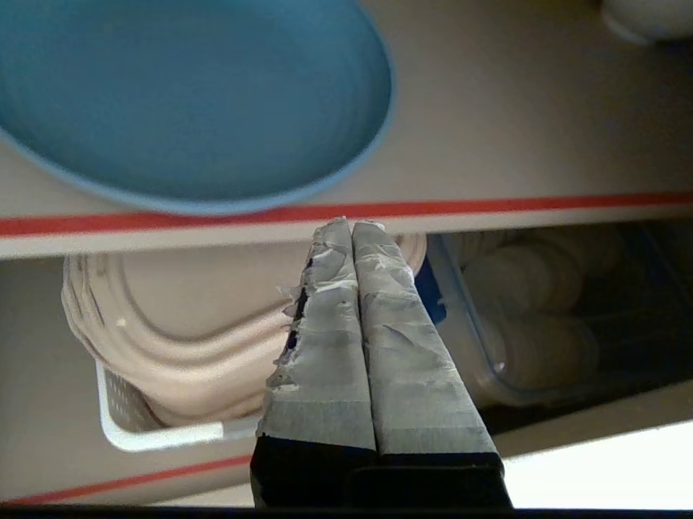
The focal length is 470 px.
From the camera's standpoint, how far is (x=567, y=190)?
0.286m

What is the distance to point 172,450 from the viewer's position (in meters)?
0.505

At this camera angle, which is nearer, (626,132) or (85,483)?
(626,132)

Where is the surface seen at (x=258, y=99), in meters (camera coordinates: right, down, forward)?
(-0.047, -0.084, 0.244)

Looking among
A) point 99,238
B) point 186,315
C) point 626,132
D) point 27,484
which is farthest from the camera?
point 27,484

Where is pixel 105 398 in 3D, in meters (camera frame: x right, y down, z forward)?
(-0.182, 0.106, 0.341)

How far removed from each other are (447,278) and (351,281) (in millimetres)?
407

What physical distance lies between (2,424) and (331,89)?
1.605 feet

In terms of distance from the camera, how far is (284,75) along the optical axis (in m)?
0.258

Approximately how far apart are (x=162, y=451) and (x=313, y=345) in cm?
50.0

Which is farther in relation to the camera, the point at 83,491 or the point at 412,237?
the point at 83,491

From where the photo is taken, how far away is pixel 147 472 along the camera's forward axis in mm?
491

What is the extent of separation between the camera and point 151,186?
0.635 feet

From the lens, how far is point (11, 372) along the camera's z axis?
0.491 metres

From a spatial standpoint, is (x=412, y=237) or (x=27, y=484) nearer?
(x=412, y=237)

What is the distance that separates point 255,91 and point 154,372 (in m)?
0.170

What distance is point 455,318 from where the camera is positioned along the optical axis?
48.2cm

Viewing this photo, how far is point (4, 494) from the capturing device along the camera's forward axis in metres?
0.440

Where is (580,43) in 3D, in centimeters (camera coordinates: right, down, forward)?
(17.6, -16.4, 37.0)

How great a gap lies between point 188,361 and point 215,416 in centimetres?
13.0

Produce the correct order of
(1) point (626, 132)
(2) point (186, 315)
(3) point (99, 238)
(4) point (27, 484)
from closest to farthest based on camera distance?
(3) point (99, 238) < (2) point (186, 315) < (1) point (626, 132) < (4) point (27, 484)

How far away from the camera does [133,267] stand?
0.285m

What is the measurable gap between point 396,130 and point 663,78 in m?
0.253
